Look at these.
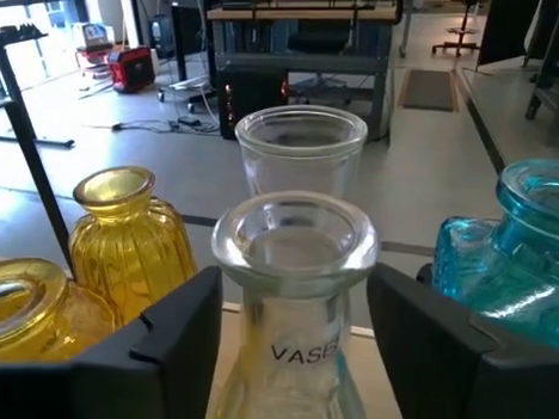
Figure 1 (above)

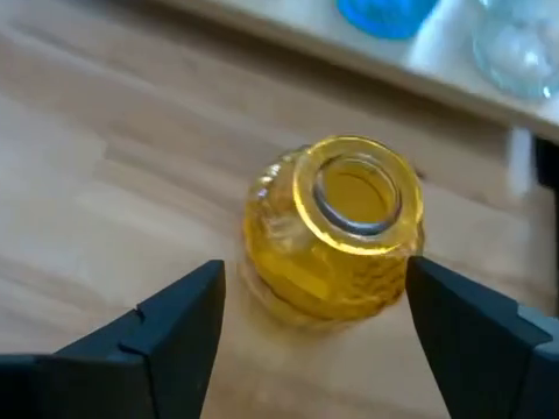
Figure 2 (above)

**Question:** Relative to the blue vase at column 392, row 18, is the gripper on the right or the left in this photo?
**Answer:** left

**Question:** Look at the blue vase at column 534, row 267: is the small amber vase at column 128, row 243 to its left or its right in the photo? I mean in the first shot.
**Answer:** left

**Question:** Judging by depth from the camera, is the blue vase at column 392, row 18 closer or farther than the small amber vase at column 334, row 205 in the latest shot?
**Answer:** farther

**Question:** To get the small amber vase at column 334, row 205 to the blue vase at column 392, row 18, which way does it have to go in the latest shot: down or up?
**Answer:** up

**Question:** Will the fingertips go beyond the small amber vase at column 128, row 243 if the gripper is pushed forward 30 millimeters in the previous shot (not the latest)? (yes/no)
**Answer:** No.

